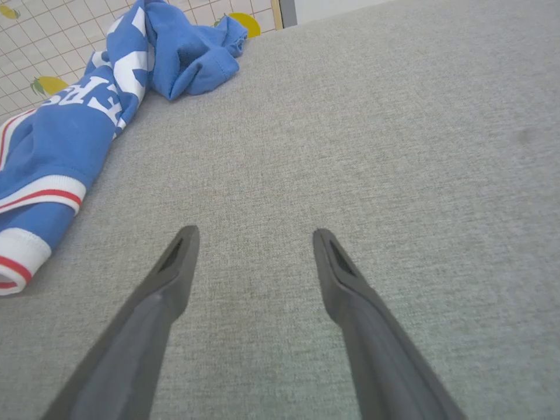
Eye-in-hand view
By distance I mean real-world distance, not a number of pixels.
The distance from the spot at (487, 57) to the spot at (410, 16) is 98 millimetres.
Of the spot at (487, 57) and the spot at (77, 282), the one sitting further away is the spot at (487, 57).
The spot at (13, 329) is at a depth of 136 millimetres.
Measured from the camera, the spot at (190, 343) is 120 millimetres away.
